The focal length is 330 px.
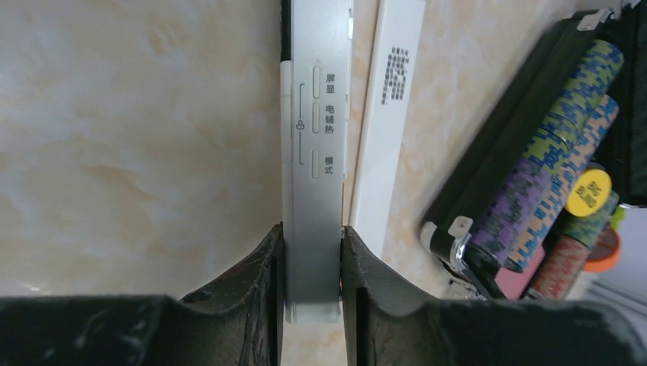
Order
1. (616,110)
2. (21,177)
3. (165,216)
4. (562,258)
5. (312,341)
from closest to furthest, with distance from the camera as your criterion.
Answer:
(21,177) → (165,216) → (312,341) → (616,110) → (562,258)

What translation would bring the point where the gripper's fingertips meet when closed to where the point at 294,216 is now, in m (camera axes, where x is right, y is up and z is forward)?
(-0.007, 0.009, -0.031)

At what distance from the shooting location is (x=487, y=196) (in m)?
0.203

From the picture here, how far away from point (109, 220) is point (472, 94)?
0.703ft

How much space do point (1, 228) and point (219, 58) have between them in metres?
0.085

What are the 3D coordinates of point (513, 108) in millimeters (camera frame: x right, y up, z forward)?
(130, 53, 224)

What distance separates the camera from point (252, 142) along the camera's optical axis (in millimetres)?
135

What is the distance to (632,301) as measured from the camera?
65.3cm

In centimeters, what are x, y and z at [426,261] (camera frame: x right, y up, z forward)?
(7.7, -5.7, 24.6)

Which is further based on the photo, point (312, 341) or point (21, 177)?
point (312, 341)

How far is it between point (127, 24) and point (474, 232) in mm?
202

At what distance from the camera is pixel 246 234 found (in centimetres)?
14.7

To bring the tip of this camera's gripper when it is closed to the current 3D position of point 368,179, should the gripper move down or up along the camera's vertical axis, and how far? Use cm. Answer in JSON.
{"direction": "up", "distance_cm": 2.4}

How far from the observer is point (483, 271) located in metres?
0.212

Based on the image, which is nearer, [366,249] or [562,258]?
[366,249]

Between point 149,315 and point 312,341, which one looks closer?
point 149,315

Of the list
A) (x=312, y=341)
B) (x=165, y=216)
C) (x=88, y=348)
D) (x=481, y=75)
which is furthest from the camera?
(x=481, y=75)

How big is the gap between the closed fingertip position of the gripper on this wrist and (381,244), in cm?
6.8

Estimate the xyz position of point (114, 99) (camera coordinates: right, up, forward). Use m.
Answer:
(-0.066, 0.027, 0.103)

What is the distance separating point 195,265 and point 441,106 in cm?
16.3

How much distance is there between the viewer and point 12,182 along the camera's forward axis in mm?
95

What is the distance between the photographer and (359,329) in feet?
0.231

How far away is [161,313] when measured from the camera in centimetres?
3.3

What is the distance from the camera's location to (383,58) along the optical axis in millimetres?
159

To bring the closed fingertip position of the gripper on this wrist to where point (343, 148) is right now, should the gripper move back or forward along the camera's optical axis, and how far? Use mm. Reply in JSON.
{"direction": "back", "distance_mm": 35}

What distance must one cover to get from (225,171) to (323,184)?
0.140 feet
